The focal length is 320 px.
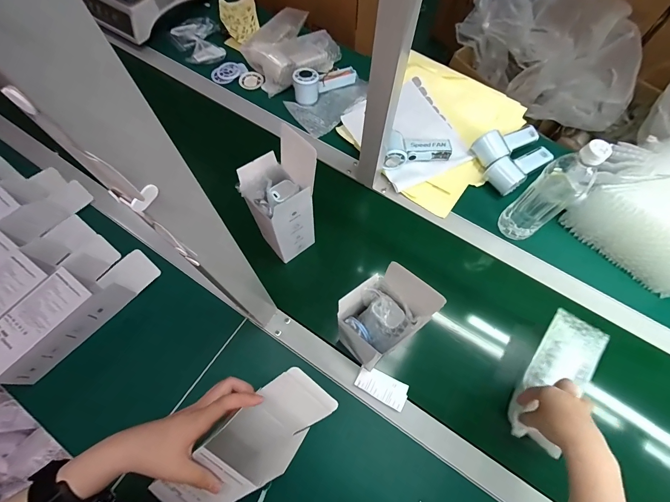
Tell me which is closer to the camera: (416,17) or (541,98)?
(416,17)

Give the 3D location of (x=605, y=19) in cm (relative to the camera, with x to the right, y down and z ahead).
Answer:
(91.9, -78.7, 108.6)

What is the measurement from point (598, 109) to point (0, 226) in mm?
1658

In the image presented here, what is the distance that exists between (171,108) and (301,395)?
39.2cm

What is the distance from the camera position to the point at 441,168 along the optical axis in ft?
2.151

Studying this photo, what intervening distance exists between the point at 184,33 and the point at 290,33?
0.872ft

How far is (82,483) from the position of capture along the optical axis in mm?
293

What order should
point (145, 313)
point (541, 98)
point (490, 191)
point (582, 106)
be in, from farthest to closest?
point (541, 98)
point (582, 106)
point (490, 191)
point (145, 313)

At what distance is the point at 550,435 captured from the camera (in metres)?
0.372

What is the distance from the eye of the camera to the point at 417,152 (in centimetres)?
64.5

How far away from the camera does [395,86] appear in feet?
1.425

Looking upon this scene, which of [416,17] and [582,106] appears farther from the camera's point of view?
[582,106]

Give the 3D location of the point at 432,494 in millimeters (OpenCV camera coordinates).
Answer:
(139, 345, 452)

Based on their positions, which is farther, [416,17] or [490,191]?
[490,191]

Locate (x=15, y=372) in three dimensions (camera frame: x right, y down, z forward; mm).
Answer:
(-456, 174, 457)

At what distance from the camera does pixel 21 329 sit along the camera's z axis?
18.53 inches

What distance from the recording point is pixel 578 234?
0.604 meters

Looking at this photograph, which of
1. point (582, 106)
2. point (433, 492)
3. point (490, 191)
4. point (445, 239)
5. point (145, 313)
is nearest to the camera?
point (433, 492)

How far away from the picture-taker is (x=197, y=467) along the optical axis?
31.7 centimetres

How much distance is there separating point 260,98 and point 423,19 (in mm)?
1773

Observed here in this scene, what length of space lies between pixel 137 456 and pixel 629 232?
755mm

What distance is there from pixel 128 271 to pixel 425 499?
1.962ft

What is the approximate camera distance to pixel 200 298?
605 mm
